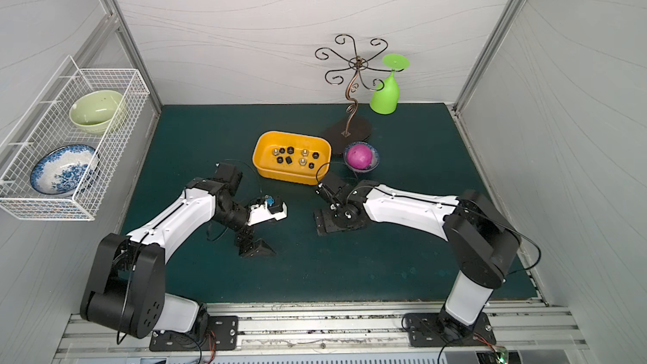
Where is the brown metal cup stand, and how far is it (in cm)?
(359, 65), 90.4 cm
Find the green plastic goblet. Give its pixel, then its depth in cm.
(383, 101), 95.7 cm
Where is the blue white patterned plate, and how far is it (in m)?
(66, 170), 0.655 m
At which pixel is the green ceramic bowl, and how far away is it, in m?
(92, 113), 0.727 m
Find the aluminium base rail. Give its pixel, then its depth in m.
(266, 330), 0.764 m
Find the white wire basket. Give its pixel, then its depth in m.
(55, 164), 0.644 m
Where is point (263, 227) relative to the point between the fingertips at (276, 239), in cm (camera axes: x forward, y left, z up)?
-8.1, 2.3, 5.2
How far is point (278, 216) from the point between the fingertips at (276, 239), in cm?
11.0
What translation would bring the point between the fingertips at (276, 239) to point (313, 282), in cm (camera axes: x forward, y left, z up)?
2.4, -9.7, -12.1
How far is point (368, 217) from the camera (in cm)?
64.8
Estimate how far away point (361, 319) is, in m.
0.781
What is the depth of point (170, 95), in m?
1.219
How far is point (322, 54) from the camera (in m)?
0.921
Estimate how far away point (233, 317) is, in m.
0.770
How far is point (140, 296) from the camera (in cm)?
42.5
